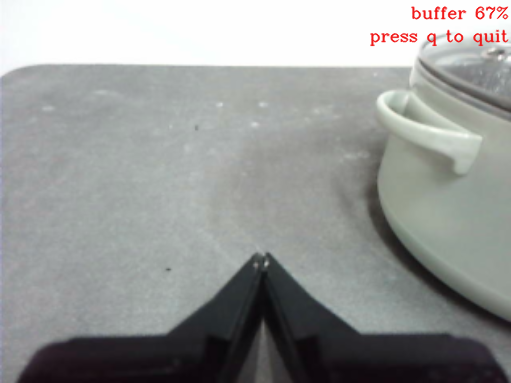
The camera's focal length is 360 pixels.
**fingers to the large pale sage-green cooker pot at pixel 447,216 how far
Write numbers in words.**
fifteen centimetres

